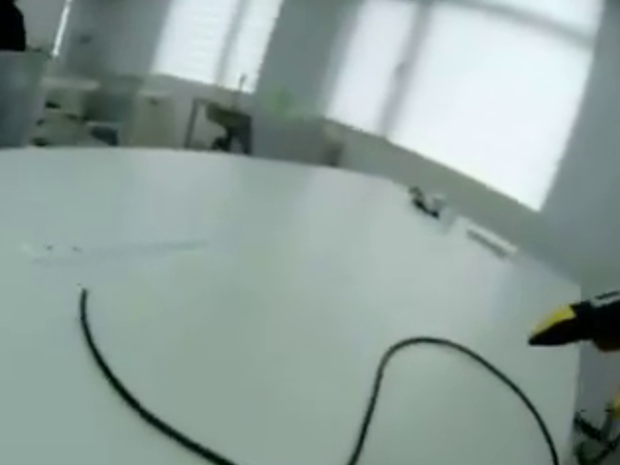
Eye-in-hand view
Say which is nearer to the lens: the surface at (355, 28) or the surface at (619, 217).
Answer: the surface at (619, 217)
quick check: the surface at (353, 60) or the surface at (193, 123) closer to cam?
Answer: the surface at (353, 60)
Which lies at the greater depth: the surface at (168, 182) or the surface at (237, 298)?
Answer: the surface at (168, 182)
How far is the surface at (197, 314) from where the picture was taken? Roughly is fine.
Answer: roughly 0.4 m
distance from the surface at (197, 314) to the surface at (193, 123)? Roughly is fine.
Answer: roughly 3.0 m
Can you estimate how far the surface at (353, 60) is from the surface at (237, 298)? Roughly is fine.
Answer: roughly 2.6 m
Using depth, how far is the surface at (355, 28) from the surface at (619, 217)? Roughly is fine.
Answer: roughly 2.0 m
